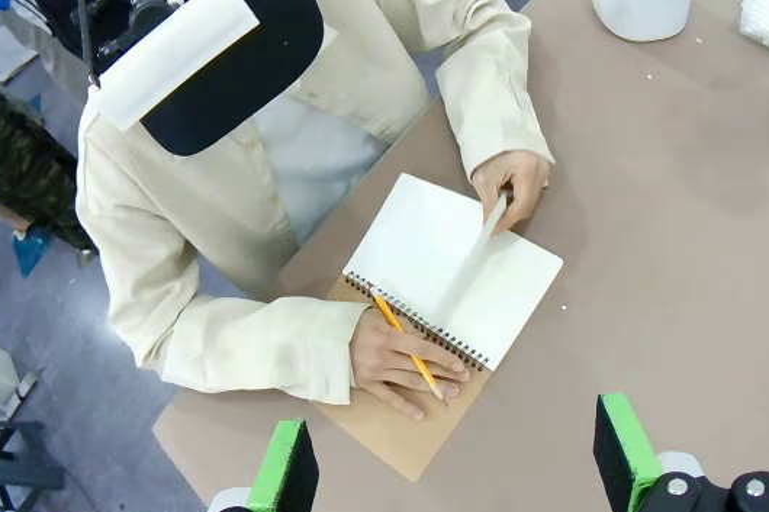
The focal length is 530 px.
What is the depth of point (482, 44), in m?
0.593
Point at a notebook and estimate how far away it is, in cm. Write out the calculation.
Pixel: (450, 271)
Opposite edges: (341, 275), (493, 372)
Span in the image = √((493 - 341)² + (372 - 275)²) = 180 px
Actual span ≈ 20.5 cm
Distance from the camera = focal length × actual span / span in the image = 530 × 20.5 / 180 = 60.4 cm
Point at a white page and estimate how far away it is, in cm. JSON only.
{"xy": [492, 218], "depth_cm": 52.8}
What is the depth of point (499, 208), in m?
0.526
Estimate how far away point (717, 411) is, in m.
0.449
